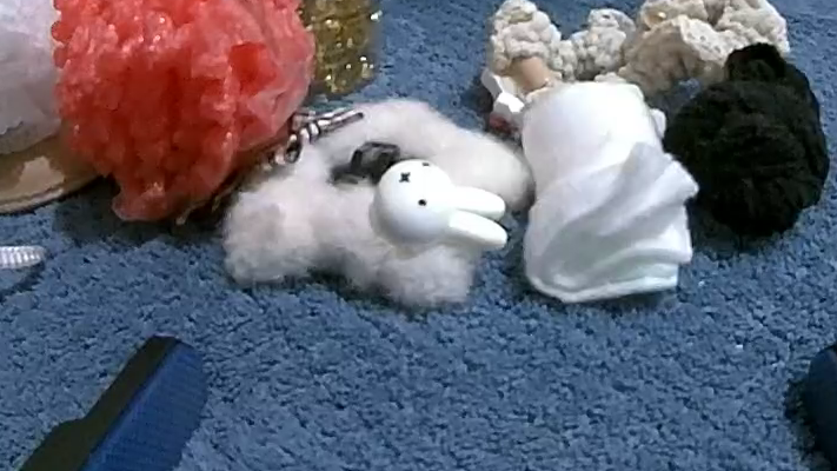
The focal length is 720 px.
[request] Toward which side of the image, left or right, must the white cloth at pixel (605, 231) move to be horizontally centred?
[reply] left
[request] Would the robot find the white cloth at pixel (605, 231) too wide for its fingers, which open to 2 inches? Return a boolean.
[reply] false
